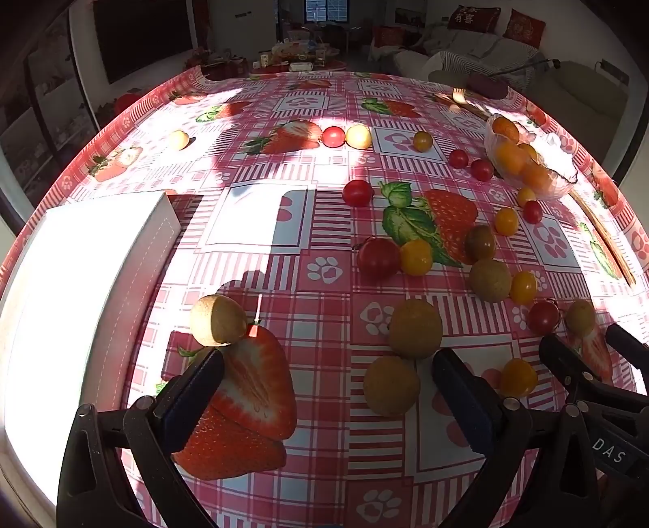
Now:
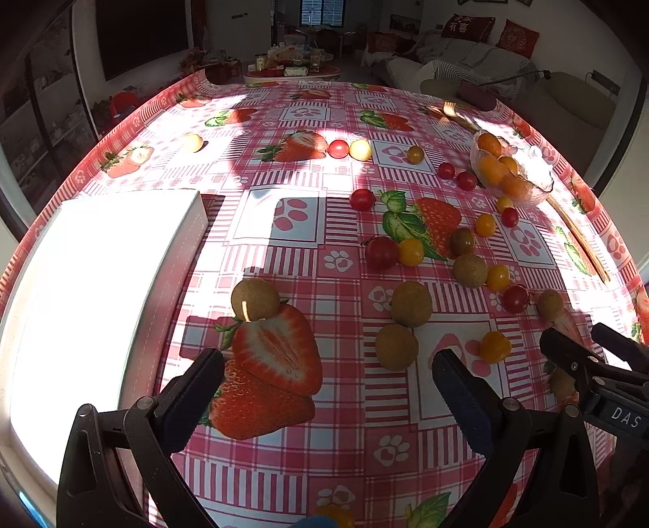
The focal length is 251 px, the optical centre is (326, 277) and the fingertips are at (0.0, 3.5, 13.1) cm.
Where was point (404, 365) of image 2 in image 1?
[401, 408]
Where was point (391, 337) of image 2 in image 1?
[386, 373]
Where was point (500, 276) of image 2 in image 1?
[527, 286]
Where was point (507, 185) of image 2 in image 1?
[528, 174]
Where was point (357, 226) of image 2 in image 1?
[351, 225]
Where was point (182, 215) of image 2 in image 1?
[145, 219]
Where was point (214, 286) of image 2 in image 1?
[180, 302]
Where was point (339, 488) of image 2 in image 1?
out of view
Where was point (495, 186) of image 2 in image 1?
[515, 176]
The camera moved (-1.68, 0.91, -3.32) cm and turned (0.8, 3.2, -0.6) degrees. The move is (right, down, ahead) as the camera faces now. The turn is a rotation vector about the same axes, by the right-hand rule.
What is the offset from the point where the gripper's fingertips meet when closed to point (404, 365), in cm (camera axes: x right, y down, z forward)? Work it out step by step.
In image 1: (401, 408)
Lens distortion: too large to triangulate
Estimated depth ≈ 12.2 cm
Right of the camera ≈ 4.1 cm
Down from the camera ≈ 4.6 cm
From the fingertips = (right, down, depth) - fingertips = (4.1, 4.6, 12.2) - (0.0, 3.5, 13.1) = (4.1, 1.1, -0.9) cm
Between the fingers? maybe
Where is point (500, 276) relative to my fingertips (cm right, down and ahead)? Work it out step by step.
In image 1: (527, 286)
Lens distortion: too large to triangulate
Estimated depth ≈ 15.5 cm
Right of the camera ≈ 13.0 cm
Down from the camera ≈ -0.1 cm
From the fingertips = (right, down, depth) - fingertips = (13.0, -0.1, 15.5) - (0.0, 3.5, 13.1) = (13.0, -3.6, 2.4) cm
Between the fingers? no
